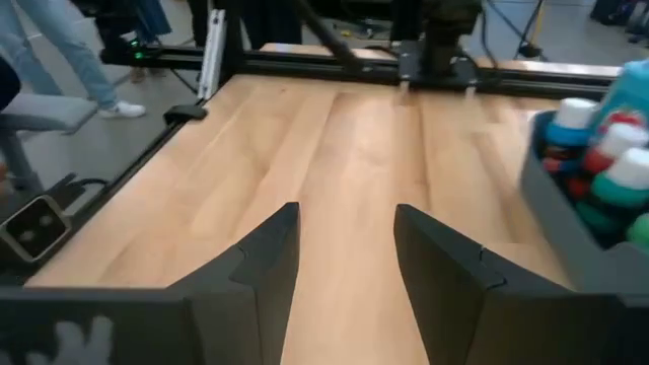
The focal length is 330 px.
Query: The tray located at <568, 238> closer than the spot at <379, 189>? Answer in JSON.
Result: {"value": true}
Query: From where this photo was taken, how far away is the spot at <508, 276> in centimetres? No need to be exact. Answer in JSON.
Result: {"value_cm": 6}
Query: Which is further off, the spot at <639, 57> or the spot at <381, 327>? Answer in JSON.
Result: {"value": "spot at <639, 57>"}
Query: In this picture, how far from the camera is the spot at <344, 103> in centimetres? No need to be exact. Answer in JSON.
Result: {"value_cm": 52}
